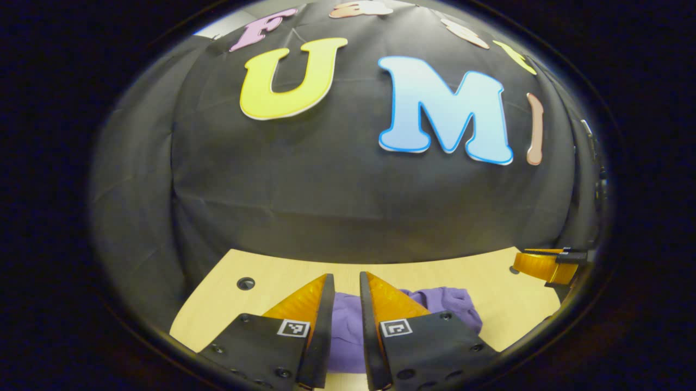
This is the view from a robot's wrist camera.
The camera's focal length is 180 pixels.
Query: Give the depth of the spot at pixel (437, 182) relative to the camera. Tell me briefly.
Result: Close to 41.9 centimeters.
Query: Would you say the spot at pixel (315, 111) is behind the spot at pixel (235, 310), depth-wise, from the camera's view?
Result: yep
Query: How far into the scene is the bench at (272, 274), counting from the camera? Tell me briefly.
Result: Its depth is about 43.0 centimeters.
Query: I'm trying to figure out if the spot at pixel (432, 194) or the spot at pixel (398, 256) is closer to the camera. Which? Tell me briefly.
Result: the spot at pixel (432, 194)
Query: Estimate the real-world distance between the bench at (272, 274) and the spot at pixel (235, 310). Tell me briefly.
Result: Around 17.8 centimeters.
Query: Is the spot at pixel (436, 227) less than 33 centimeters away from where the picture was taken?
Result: nope
